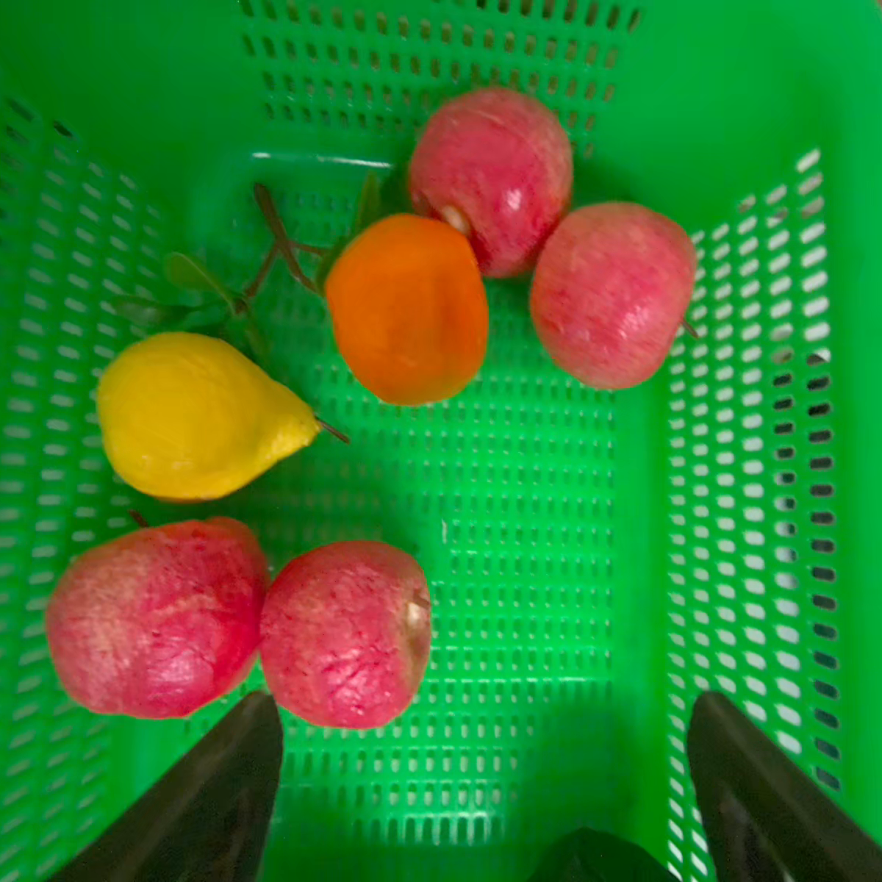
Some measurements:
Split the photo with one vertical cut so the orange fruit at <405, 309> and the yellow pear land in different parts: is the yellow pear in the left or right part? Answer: left
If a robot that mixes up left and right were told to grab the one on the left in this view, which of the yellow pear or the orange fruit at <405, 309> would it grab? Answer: the orange fruit
